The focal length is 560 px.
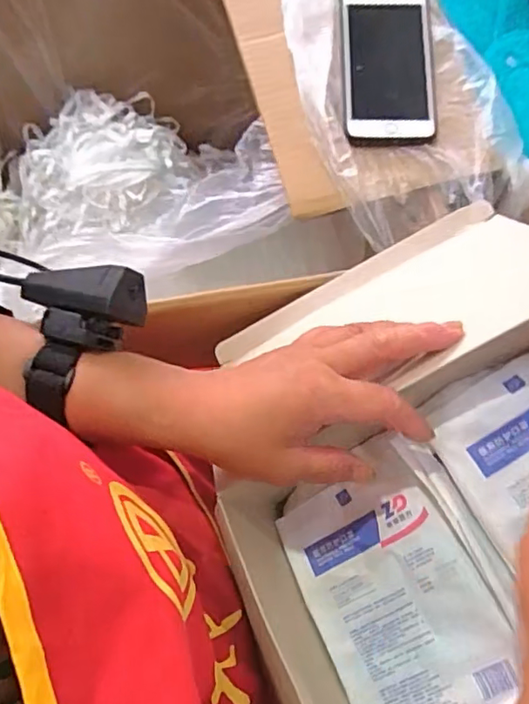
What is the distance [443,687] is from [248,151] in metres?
0.500

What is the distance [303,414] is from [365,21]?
449mm

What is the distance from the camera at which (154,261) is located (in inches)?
21.21

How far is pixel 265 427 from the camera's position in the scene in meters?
0.302

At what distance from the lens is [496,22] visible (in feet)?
2.097

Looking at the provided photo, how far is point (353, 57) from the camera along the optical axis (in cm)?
59.1

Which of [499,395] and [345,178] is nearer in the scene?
[499,395]

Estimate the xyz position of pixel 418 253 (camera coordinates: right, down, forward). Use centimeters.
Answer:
(12.9, -6.4, 49.2)

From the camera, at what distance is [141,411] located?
309mm

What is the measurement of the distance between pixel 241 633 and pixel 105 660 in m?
0.182

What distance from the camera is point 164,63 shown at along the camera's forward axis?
836mm

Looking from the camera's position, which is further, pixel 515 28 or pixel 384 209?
pixel 515 28

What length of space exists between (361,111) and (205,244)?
0.180 meters

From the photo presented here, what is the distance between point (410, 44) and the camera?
58.9 centimetres

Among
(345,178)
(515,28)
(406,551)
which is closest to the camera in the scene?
(406,551)

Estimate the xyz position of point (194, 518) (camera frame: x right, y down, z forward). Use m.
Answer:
(-0.048, 0.124, 0.369)

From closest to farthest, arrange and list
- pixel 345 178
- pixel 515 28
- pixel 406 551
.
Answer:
pixel 406 551, pixel 345 178, pixel 515 28

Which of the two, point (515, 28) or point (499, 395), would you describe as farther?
point (515, 28)

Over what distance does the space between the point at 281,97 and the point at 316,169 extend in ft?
0.293

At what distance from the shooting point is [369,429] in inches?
15.43

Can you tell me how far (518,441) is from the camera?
0.344 meters

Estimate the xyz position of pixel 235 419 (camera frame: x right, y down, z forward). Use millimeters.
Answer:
(-15, 45, 303)

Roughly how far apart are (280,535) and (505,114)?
424mm
